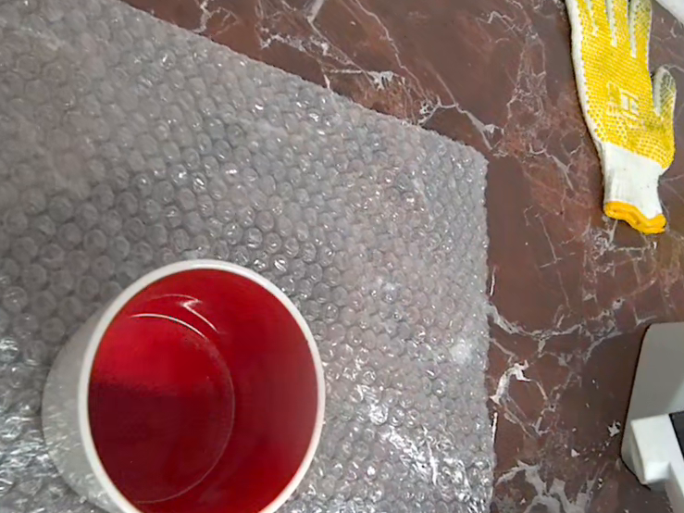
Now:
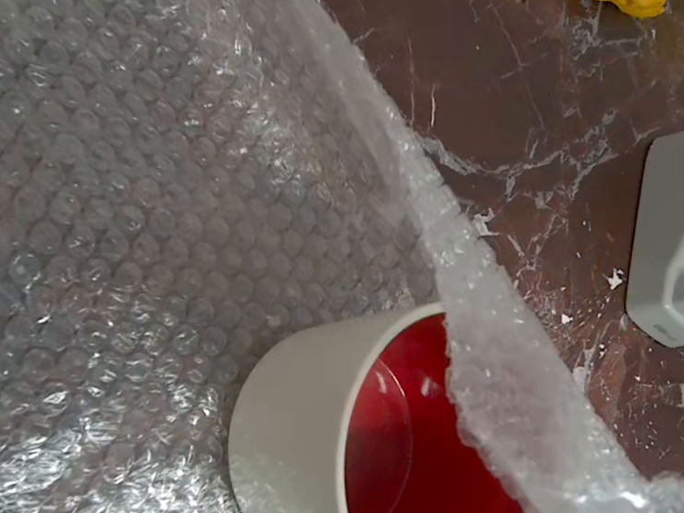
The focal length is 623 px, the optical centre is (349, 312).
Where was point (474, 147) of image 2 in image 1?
[518, 314]
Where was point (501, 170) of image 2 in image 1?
[535, 333]
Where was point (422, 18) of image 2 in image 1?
[491, 220]
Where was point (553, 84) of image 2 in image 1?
[578, 275]
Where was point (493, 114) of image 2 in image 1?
[534, 292]
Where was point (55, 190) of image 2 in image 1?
hidden
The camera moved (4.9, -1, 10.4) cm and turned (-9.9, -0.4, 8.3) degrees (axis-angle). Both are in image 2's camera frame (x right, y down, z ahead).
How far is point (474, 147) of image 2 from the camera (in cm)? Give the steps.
In image 1: (518, 314)
Lens distortion: small, but non-square pixels can throw off triangulation
Depth: about 30.8 cm
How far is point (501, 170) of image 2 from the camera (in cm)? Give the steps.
In image 1: (535, 333)
Lens distortion: small, but non-square pixels can throw off triangulation
Depth: about 31.7 cm
